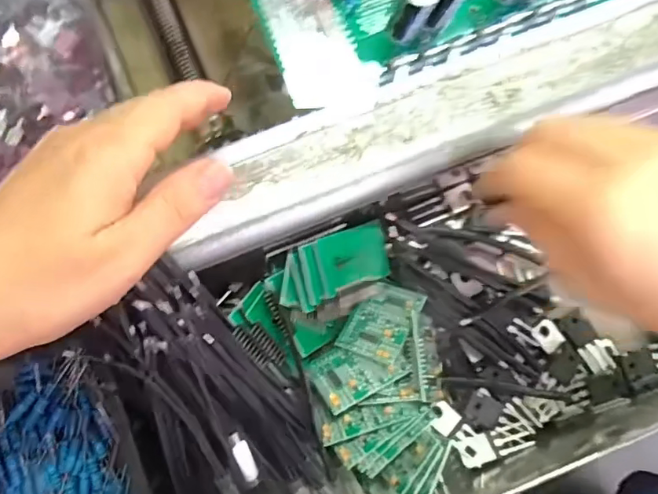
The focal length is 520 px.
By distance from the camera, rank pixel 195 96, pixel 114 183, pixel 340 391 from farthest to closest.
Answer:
pixel 340 391 → pixel 195 96 → pixel 114 183

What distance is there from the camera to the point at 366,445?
0.261 metres

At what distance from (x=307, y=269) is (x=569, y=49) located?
0.558 ft

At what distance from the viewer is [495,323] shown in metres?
0.309

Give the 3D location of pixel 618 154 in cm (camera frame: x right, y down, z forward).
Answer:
(10.0, -3.2, 21.0)

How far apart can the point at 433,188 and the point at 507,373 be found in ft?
0.372

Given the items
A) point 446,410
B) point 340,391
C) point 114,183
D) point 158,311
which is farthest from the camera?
point 446,410

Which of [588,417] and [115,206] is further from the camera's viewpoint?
[588,417]

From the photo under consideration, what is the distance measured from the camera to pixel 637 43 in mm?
298

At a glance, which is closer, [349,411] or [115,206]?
[115,206]

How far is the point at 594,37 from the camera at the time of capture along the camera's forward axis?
0.294 meters

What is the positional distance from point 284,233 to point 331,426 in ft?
0.331

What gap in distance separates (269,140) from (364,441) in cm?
16.0

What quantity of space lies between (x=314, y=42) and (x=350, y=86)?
0.030 meters

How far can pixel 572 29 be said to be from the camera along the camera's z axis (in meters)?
0.296

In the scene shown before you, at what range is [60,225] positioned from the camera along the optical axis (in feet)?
0.499

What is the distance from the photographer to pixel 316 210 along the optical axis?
0.829 feet

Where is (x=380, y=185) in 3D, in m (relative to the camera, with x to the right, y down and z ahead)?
(0.022, -0.029, 0.263)

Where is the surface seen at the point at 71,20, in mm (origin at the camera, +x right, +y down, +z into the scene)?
(-155, -135, 293)

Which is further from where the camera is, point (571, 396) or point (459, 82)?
point (571, 396)

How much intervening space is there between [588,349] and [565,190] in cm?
14.3

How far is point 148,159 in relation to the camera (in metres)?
0.177

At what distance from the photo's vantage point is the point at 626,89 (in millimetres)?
297
